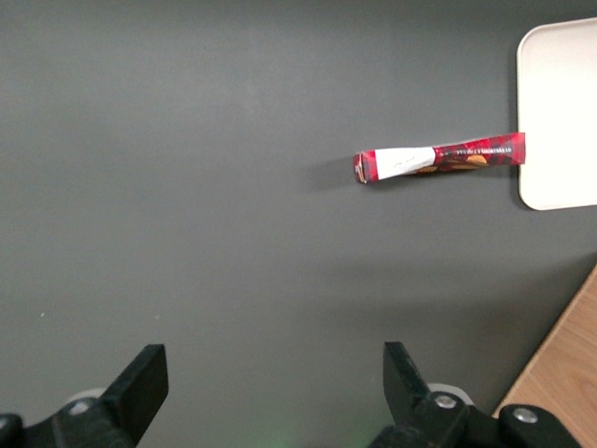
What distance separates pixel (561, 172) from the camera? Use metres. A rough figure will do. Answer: 0.56 m
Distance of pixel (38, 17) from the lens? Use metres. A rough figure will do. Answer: 0.58 m
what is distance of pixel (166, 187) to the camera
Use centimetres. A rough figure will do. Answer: 61 cm
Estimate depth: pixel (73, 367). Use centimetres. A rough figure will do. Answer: 67 cm
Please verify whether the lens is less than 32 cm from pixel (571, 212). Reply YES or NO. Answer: NO
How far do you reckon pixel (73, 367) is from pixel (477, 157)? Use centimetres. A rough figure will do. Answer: 76 cm
